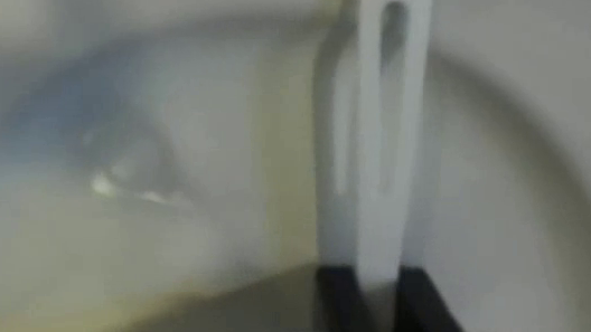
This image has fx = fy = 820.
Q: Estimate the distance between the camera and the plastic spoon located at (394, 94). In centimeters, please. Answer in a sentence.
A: The camera sees the plastic spoon located at (394, 94) at a depth of 16.0cm.
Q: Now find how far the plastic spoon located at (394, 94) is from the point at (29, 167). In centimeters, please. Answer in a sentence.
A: The real-world distance between the point at (29, 167) and the plastic spoon located at (394, 94) is approximately 7.5cm.
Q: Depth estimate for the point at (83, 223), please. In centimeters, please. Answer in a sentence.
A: Looking through the camera, the point at (83, 223) is about 17.0cm away.
